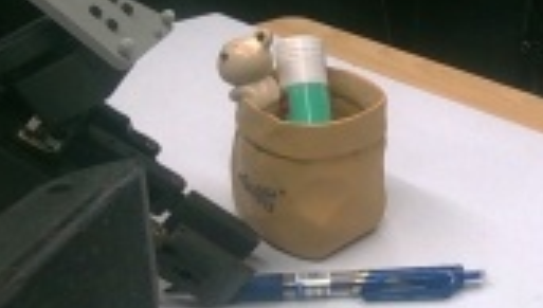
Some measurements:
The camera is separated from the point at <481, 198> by 39.5 centimetres.
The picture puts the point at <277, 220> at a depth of 34.7 centimetres.
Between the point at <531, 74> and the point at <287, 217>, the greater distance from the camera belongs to the point at <531, 74>.
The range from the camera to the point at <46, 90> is 27.0 centimetres.
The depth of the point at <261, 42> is 34.3 centimetres.
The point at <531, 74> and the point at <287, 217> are 178.6 centimetres apart.
